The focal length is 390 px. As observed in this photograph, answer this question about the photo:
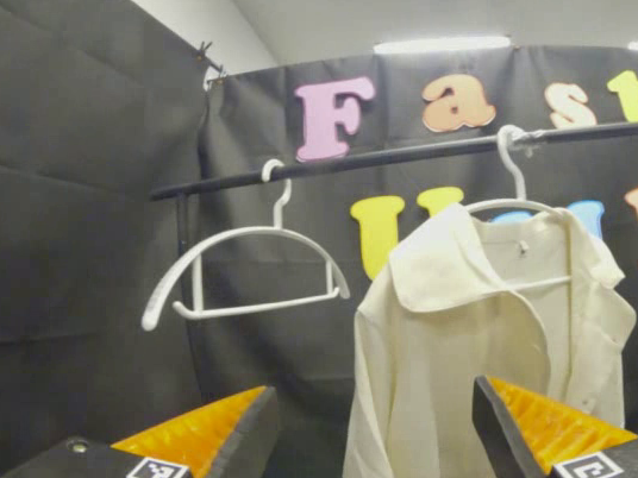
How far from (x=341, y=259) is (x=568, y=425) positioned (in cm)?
98.7

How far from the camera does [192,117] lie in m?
1.279

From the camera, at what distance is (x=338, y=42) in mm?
2544

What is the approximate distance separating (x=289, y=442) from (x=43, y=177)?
1.016 meters

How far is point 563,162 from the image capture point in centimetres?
89.9

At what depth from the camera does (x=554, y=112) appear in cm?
95.7

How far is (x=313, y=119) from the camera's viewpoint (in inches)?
48.66

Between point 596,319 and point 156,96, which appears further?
point 156,96

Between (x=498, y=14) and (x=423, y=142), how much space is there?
1.879 metres

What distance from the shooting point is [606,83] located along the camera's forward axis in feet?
2.949

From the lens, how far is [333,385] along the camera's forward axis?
985 mm

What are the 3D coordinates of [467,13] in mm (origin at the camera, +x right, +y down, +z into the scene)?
(986, -1756, 2040)

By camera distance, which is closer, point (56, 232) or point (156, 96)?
point (56, 232)

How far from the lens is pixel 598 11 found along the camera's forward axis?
162.5 centimetres

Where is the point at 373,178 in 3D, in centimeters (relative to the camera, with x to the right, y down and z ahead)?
(16.0, -20.2, 110.6)

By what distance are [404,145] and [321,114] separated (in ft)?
1.048

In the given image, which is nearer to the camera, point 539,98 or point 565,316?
point 565,316

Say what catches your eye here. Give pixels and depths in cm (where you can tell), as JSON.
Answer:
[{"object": "empty white hanger", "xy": [248, 270]}, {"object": "clothes rail", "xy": [468, 145], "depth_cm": 39.2}, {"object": "cream shirt", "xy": [468, 383]}]
